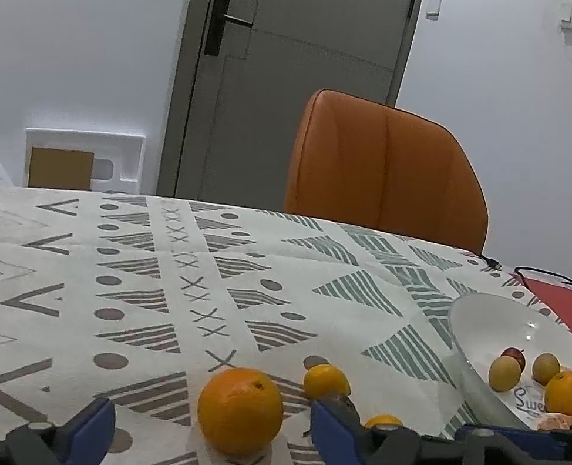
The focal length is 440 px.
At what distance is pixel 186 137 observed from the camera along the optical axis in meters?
1.619

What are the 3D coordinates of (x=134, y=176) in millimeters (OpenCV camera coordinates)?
(-570, -227, 1594)

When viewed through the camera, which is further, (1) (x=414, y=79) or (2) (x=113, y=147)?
(1) (x=414, y=79)

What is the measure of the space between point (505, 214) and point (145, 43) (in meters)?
1.321

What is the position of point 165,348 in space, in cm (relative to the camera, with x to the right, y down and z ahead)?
(-6.8, 6.5, 23.4)

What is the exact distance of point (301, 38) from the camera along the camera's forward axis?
5.203ft

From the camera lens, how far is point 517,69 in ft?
3.757

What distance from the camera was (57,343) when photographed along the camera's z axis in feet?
0.694

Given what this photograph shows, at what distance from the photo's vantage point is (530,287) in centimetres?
57.9

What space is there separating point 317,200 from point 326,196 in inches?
1.00

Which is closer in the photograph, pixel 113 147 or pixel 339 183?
pixel 339 183

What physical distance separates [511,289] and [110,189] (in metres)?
1.453

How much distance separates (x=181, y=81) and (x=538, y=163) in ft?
4.023

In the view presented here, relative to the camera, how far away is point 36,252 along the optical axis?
0.987 feet

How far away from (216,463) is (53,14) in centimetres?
163.6

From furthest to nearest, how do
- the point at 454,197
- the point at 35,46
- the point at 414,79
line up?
1. the point at 414,79
2. the point at 35,46
3. the point at 454,197

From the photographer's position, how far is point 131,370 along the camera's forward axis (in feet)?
0.685

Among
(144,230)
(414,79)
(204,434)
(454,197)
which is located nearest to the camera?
(204,434)

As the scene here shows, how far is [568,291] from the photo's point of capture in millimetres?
641

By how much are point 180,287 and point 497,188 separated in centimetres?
118.4

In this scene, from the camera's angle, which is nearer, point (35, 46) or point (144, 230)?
point (144, 230)

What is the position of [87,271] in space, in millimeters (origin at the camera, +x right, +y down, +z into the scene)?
(-143, 26, 294)

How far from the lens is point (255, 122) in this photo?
1669mm
